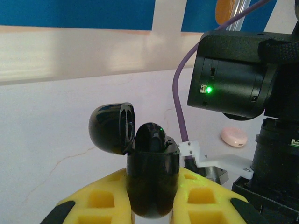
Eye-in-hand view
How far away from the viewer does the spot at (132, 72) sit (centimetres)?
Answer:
About 64.0 cm from the camera.
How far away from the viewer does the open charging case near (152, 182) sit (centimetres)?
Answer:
About 6.4 cm from the camera.
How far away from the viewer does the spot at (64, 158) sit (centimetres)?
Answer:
About 27.9 cm from the camera.
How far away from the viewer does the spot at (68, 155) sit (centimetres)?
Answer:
About 28.4 cm from the camera.
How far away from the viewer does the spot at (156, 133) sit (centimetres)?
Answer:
About 6.9 cm from the camera.
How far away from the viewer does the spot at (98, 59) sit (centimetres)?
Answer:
About 55.4 cm from the camera.
